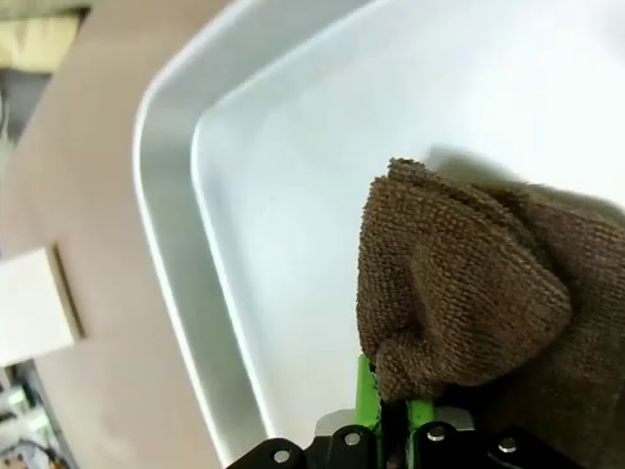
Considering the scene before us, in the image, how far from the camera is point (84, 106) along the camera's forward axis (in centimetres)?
31.4

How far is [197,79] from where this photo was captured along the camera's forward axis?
0.182 meters

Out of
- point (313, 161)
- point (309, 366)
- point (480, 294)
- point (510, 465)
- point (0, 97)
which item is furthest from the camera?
point (0, 97)

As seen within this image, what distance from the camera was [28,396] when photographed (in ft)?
6.616

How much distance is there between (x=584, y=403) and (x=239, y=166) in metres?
0.160

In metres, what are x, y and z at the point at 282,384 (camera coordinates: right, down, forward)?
(-0.014, 0.071, 0.215)

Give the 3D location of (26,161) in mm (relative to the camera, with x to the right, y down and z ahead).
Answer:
(-336, -88, 480)

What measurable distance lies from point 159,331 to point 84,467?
688 millimetres

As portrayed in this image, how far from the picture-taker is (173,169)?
22.0 cm

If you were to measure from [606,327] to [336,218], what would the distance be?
0.099 m

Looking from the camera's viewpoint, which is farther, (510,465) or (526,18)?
(526,18)

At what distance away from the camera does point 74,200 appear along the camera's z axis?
0.371 m

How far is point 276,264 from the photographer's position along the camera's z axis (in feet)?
0.650

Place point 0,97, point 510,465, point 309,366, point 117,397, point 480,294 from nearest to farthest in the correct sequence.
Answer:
point 510,465 < point 480,294 < point 309,366 < point 117,397 < point 0,97

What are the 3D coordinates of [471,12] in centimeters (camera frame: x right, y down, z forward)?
(4.4, -6.2, 11.6)

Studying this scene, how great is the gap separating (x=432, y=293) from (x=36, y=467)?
3.278 meters

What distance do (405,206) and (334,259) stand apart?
6.7 cm

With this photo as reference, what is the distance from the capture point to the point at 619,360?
0.095m

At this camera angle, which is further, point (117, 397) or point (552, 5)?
point (117, 397)

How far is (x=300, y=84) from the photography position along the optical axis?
16.6cm

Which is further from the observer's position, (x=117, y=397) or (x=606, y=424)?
(x=117, y=397)

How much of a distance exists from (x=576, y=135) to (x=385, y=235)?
56 millimetres

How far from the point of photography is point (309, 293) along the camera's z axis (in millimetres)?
188
